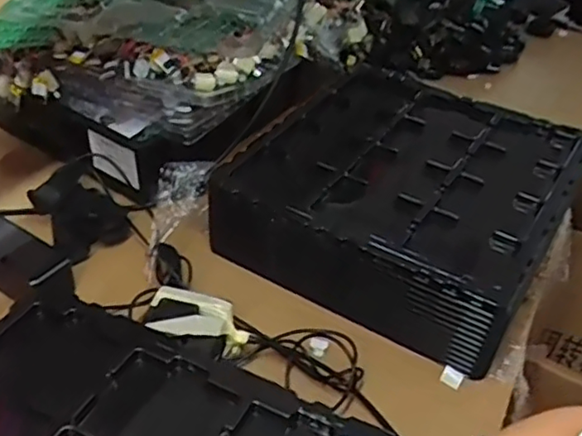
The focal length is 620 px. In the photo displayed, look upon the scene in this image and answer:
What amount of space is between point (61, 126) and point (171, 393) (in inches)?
15.42

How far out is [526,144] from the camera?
0.814 meters

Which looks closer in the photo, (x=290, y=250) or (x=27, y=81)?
(x=290, y=250)

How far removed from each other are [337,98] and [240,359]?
392 millimetres

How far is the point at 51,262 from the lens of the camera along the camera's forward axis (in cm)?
66.5

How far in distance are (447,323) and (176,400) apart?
263 millimetres

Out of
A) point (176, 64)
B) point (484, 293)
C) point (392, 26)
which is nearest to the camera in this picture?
point (484, 293)

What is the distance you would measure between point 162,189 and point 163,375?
257 millimetres

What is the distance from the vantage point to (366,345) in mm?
624

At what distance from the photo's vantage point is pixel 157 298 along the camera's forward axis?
60.7cm

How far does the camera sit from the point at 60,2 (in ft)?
2.594

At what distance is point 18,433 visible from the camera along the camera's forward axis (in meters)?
0.556

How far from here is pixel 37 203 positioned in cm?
70.9

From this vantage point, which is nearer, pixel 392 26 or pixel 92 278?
pixel 92 278

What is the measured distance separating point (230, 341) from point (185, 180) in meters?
0.188

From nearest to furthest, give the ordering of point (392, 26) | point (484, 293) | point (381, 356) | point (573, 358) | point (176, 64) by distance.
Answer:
1. point (484, 293)
2. point (381, 356)
3. point (176, 64)
4. point (392, 26)
5. point (573, 358)

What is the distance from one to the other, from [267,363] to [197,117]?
0.977ft

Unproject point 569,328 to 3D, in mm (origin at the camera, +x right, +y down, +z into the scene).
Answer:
(578, 229, 1330)

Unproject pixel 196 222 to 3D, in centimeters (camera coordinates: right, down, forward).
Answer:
(-11.1, 0.6, 72.6)

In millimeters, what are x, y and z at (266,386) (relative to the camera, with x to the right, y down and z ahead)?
(-18, 129, 474)

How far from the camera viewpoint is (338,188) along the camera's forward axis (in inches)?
27.27

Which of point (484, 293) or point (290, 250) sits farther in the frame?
point (290, 250)

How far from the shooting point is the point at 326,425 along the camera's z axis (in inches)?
17.89
